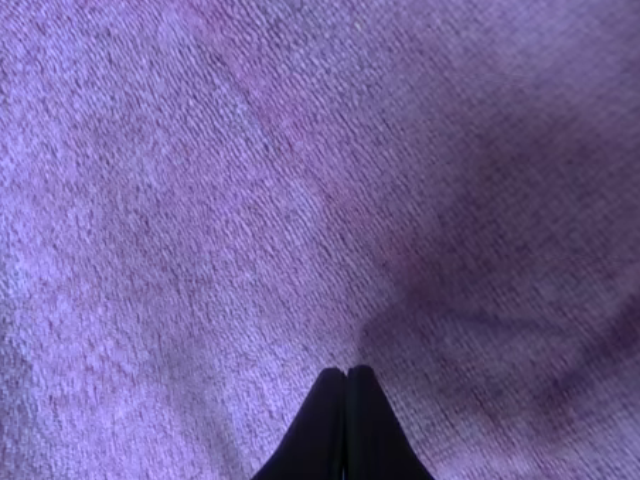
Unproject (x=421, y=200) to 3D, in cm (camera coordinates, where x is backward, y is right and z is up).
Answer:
(-9.8, 2.2, 0.9)

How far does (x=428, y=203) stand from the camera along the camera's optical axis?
97 mm

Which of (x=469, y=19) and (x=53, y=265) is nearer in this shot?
(x=469, y=19)

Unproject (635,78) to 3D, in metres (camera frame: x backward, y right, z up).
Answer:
(-0.084, 0.061, 0.031)

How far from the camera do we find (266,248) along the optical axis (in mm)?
107

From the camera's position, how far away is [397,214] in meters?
0.10

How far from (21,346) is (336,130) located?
10.5cm

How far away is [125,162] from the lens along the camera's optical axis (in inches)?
4.49

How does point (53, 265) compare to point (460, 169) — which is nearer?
point (460, 169)

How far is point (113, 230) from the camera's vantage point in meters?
0.12

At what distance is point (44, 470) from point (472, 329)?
12.5 cm

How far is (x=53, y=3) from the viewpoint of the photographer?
0.11 metres

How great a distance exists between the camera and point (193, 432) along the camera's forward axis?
119 mm

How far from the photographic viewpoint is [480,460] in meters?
0.10

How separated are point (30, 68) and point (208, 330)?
0.257ft

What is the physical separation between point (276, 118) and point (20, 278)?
8.5 centimetres

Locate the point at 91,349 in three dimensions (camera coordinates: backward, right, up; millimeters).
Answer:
(-125, -60, -29)

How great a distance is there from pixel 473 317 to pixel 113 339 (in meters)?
0.09

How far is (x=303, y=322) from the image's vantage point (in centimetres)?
10.7

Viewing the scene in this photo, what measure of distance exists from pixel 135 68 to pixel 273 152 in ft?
0.13

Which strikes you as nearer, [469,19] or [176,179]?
[469,19]
